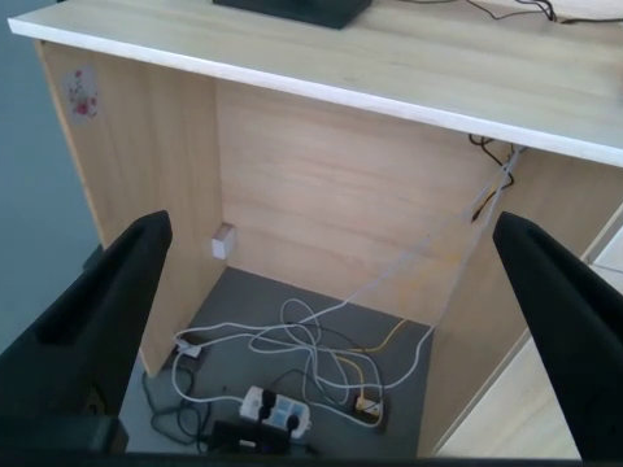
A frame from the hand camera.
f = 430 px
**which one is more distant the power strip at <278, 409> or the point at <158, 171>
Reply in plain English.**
The power strip at <278, 409>.

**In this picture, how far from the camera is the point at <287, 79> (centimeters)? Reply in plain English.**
Roughly 48.0 cm from the viewpoint.

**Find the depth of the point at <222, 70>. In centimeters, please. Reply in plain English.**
49.4 cm, roughly.

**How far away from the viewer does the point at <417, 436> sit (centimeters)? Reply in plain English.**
Around 111.7 cm.

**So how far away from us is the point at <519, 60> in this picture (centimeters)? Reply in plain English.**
58.1 cm, roughly.

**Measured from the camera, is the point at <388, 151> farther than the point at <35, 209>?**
No.

